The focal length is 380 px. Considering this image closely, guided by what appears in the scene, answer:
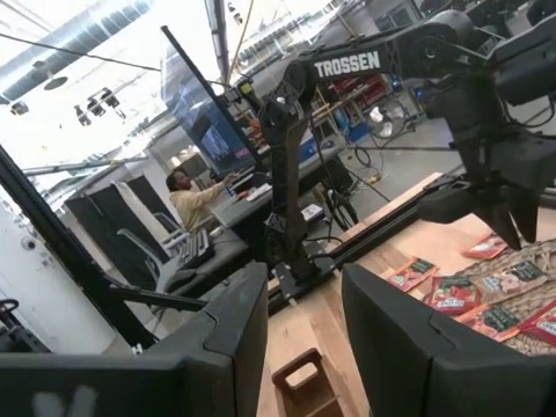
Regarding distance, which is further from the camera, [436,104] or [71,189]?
[71,189]

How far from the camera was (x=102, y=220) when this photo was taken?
3.376 metres

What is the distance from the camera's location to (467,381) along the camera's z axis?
1.98 inches

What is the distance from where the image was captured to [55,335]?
3500 millimetres

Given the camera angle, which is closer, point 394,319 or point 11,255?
point 394,319

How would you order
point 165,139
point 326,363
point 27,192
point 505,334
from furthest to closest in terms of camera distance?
point 165,139 → point 27,192 → point 326,363 → point 505,334

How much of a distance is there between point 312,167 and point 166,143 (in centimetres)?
364.0

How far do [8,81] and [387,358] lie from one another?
4.124m

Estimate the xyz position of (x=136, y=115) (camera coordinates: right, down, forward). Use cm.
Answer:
(-157.6, -103.3, 413.5)

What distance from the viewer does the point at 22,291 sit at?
3.438m

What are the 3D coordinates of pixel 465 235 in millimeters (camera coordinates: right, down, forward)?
(306, 45, 622)

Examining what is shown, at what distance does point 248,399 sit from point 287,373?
1.421 feet

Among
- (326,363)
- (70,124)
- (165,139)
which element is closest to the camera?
(326,363)

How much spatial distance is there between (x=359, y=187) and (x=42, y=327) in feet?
11.008

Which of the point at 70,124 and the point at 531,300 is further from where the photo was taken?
the point at 70,124

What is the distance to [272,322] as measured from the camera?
73.7 cm

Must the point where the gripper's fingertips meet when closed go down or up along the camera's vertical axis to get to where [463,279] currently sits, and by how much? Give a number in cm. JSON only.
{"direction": "down", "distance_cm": 7.8}

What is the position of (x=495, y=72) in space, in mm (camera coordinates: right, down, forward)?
(220, -138, 385)

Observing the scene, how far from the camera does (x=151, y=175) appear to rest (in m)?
4.465

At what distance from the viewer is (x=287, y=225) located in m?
0.721

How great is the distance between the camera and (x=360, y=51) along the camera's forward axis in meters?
0.457

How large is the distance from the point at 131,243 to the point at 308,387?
3263 millimetres

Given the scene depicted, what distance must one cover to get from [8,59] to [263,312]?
13.435 ft

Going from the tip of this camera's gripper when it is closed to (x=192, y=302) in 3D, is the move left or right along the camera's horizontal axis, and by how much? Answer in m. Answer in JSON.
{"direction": "left", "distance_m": 0.178}

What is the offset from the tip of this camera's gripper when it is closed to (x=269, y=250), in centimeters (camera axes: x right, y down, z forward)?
(-2.6, 6.7, 65.9)

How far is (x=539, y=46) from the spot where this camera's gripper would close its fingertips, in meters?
0.385

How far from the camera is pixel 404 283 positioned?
0.601 meters
